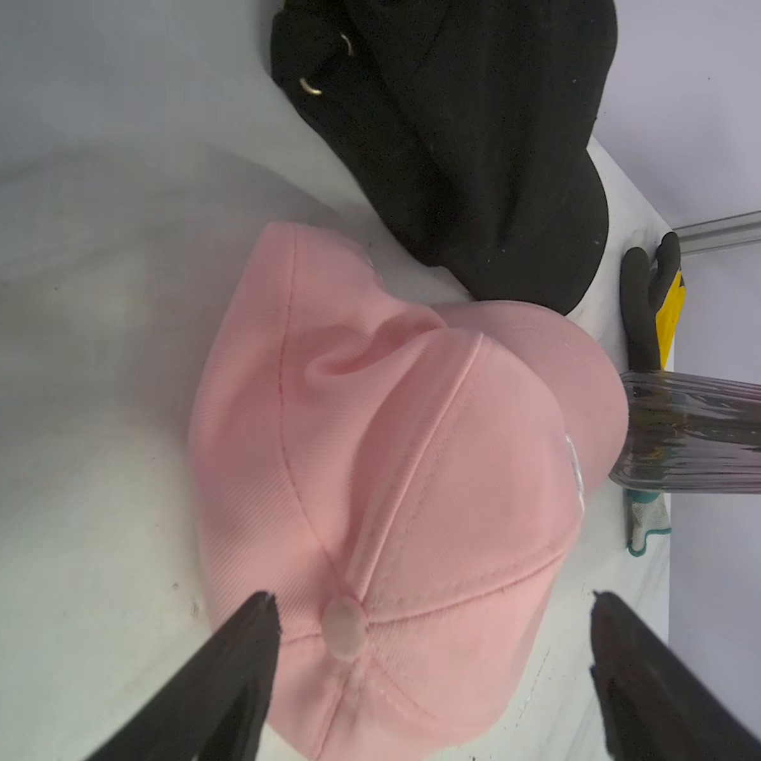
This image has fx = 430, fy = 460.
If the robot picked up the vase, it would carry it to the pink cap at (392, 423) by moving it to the left in the frame.
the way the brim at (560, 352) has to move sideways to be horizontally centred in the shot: left.
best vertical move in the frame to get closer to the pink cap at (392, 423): up
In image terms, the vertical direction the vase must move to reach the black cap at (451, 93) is up.
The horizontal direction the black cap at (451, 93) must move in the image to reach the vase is right.
